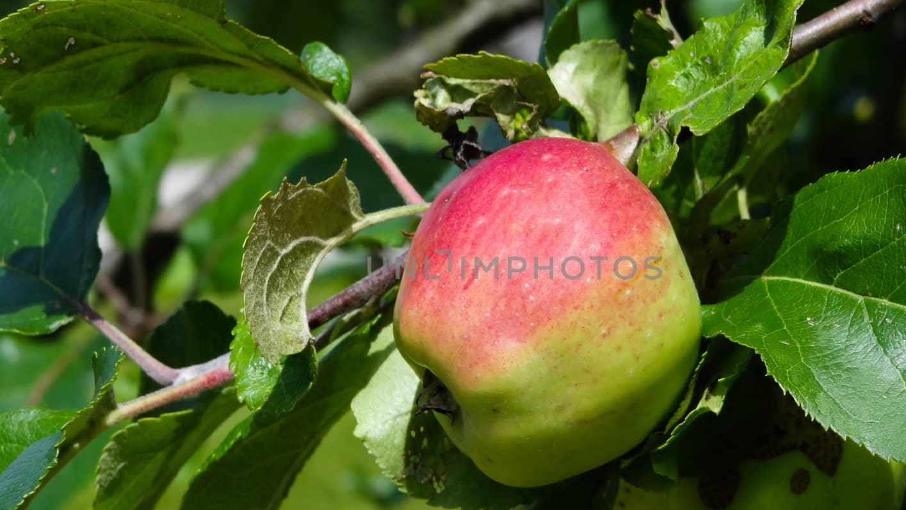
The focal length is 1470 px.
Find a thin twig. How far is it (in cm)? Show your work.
Position in the image: (169, 395)
Endpoints: (105, 421), (230, 371)
Size in the image = √((230 − 105)² + (421 − 371)²) = 135 px
True size ≈ 2.9 cm
Depth = focal length × true size / size in the image = 1470 × 2.9 / 135 = 31.6 cm
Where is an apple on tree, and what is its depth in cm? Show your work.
Position in the image: (548, 310)
Endpoints: (545, 138), (551, 482)
Size in the image = √((551 − 545)² + (482 − 138)²) = 344 px
True size ≈ 6.6 cm
Depth = focal length × true size / size in the image = 1470 × 6.6 / 344 = 28.2 cm
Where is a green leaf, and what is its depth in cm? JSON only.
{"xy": [273, 464], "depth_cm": 33.8}
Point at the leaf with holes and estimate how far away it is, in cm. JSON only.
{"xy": [716, 71], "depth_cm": 29.4}
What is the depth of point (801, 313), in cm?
28.9
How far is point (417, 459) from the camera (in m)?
0.320
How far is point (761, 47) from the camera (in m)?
0.286
